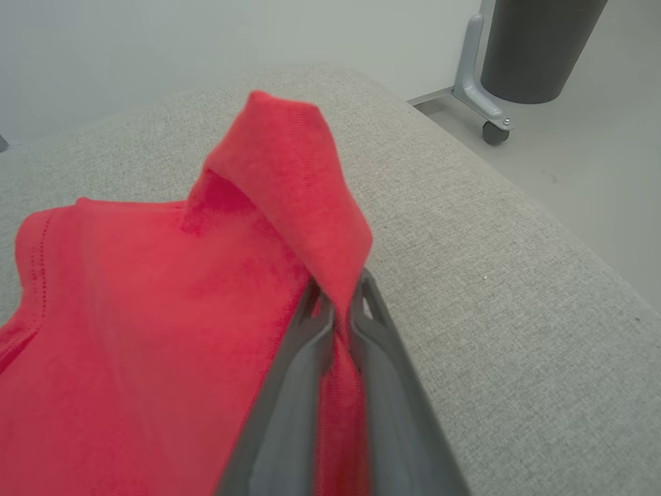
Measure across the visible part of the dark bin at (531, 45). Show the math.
True size ≈ 23.5 cm
Edges: (489, 37), (579, 54)
Size in the image = √((579 − 489)² + (54 − 37)²) = 92 px
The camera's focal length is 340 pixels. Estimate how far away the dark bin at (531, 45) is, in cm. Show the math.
Depth = focal length × true size / size in the image = 340 × 23.5 / 92 = 86.8 cm
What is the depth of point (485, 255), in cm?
20.7
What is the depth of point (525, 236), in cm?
21.6
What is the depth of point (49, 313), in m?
0.167
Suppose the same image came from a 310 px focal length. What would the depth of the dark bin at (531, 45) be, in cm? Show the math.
Depth = focal length × true size / size in the image = 310 × 23.5 / 92 = 79.2 cm
